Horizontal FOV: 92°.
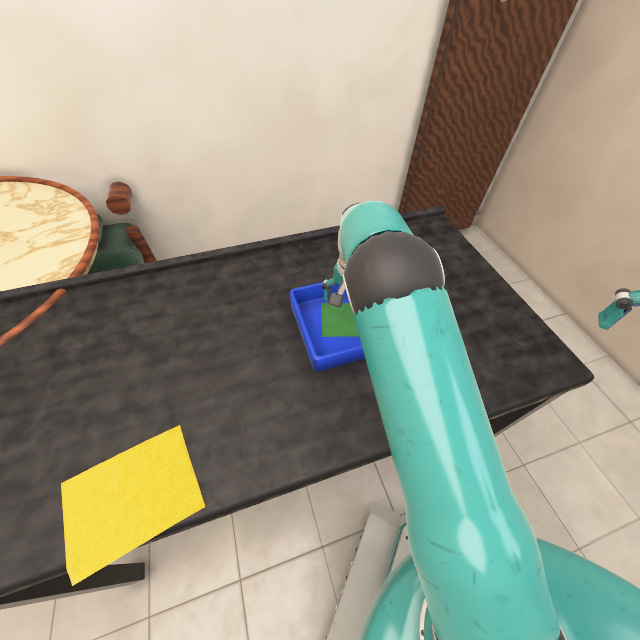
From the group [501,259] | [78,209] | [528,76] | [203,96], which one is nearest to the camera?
[78,209]

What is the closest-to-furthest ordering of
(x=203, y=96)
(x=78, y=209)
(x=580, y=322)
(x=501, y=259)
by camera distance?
(x=78, y=209) < (x=203, y=96) < (x=580, y=322) < (x=501, y=259)

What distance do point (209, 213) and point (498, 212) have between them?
1.850m

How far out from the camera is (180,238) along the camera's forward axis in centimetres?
165.2

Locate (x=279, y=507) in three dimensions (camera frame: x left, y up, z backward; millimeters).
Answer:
(158, -733, -1203)

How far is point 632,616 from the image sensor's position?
40.1 cm

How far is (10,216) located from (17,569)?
3.635 feet

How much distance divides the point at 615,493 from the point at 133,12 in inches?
97.58

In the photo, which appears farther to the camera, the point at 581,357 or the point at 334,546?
the point at 581,357

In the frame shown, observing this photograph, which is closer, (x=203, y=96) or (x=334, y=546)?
(x=334, y=546)

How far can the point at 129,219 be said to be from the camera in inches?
58.65

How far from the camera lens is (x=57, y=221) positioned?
1.047 m

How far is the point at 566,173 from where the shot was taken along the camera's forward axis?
1.612 metres

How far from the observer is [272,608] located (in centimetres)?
103.0

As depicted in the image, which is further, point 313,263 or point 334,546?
point 334,546

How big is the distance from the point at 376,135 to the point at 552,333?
127.0 cm

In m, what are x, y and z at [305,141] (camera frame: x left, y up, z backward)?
(0.069, 0.850, -1.466)

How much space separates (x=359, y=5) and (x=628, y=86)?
1177 mm

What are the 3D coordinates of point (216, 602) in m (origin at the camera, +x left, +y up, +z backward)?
(0.349, -0.952, -1.037)

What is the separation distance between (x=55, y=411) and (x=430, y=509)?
767 mm

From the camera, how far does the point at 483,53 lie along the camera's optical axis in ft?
4.434

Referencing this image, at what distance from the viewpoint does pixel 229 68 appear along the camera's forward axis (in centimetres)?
117.1

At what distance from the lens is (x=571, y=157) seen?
1.570m
